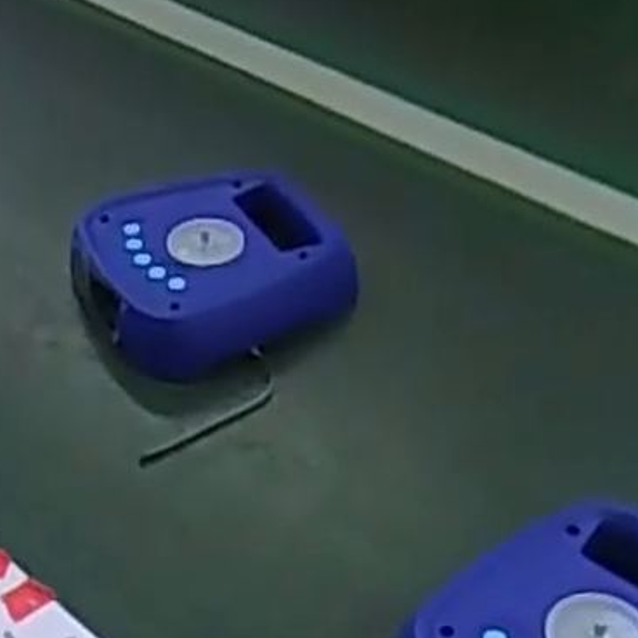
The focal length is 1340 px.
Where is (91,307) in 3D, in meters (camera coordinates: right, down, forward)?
(-0.147, -0.007, 0.860)

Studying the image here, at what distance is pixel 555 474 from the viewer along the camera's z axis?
79.5cm

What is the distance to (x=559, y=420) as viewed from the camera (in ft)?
2.694

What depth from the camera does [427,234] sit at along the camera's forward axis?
94.0cm

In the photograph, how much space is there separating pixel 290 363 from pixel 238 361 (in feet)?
0.109

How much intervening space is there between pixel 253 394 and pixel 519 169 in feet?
0.984

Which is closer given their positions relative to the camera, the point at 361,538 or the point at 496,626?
the point at 496,626

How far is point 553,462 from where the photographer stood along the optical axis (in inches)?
31.45

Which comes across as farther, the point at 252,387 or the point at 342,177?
the point at 342,177

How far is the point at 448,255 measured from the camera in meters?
0.928

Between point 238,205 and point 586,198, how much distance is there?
0.257 m

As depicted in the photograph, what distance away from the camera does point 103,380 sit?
2.731 ft

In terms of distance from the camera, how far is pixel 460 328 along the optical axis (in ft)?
2.896

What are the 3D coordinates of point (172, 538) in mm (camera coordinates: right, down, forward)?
(-84, 125, 757)

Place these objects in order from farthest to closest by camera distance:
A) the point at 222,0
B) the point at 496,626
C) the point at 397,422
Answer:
the point at 222,0, the point at 397,422, the point at 496,626

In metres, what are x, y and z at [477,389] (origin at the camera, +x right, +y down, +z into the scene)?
(0.099, 0.045, 0.849)

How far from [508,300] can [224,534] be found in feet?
0.872

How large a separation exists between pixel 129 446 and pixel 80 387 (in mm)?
63

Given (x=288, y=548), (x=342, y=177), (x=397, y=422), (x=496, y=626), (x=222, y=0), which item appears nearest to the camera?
(x=496, y=626)

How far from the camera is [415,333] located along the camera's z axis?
87.7cm

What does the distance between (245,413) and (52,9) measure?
498mm

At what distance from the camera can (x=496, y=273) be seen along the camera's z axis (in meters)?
0.914

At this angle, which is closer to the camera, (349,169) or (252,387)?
(252,387)
